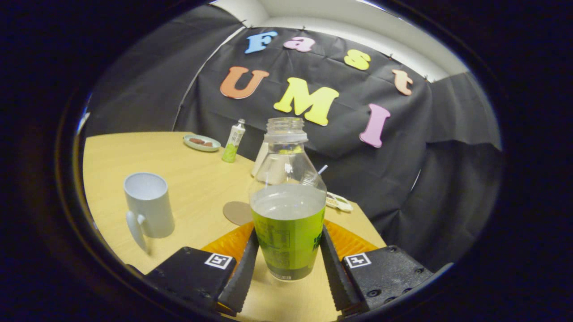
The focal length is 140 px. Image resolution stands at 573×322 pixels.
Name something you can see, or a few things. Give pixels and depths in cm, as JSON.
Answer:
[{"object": "desk", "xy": [192, 179], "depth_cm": 35.8}, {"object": "open bottle", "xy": [288, 210], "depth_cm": 9.2}]

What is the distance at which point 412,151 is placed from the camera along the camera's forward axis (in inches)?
26.02

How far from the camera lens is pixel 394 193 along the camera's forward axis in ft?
2.301

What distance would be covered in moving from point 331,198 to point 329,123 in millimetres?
480

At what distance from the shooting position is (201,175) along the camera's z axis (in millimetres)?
399

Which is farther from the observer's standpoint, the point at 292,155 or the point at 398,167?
the point at 398,167

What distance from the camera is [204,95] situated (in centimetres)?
78.6

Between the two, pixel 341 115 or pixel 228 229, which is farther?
pixel 341 115

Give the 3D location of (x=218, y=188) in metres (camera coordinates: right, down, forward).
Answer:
(-0.209, 0.084, 0.377)

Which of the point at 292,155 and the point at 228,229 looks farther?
the point at 228,229

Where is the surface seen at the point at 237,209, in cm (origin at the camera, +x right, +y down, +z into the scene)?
(-13.2, 12.8, 32.3)

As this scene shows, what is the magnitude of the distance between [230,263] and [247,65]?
116.4 centimetres

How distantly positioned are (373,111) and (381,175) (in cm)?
45.6

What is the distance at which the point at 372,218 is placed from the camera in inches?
29.28

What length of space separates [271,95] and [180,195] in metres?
0.792

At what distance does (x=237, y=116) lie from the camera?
814mm

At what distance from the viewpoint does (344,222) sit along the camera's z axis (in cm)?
44.0

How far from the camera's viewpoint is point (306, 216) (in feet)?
0.304
